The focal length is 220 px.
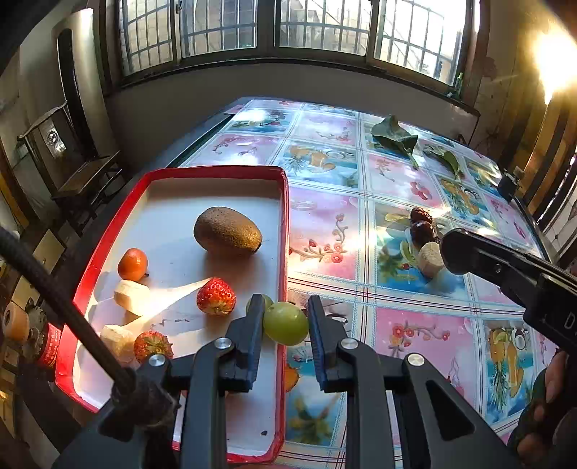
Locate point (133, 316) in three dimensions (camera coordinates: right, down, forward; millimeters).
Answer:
(-136, 65, 157)

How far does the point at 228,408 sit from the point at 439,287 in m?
0.23

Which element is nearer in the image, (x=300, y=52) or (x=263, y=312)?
(x=263, y=312)

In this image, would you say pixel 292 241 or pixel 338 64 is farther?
pixel 338 64

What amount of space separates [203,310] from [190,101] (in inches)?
57.83

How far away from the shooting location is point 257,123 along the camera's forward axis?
42.8cm

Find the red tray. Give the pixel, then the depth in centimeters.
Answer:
(285,231), 19.2 centimeters

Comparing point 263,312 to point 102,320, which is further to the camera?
point 102,320

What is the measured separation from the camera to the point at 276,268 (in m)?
0.20

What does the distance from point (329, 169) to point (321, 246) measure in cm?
15.0

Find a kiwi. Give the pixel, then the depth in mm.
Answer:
(227, 231), 180 mm

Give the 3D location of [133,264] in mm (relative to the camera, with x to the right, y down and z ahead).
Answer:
(-138, 19, 165)

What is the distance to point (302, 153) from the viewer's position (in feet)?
1.13

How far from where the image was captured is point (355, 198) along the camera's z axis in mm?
272

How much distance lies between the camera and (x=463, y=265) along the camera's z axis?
3.82 inches

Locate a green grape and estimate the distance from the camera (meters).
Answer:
[286, 323], 0.102 meters

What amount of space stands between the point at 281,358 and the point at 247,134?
395mm

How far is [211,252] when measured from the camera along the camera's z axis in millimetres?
190

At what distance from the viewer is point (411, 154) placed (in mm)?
365

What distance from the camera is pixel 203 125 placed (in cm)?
43.1
